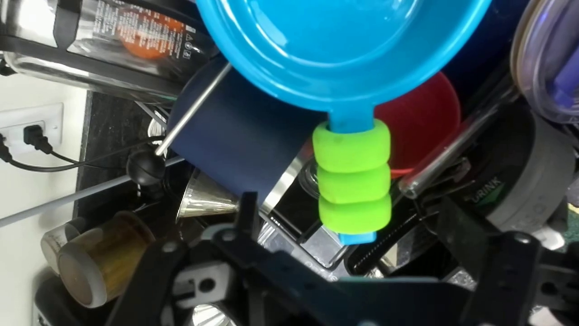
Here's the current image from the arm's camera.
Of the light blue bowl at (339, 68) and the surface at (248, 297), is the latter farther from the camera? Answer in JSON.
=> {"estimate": false}
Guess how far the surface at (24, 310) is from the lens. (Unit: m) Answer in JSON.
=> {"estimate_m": 0.692}
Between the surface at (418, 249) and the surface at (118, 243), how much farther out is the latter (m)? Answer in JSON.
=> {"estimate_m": 0.205}
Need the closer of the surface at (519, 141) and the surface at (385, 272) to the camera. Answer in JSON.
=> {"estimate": "surface at (519, 141)"}
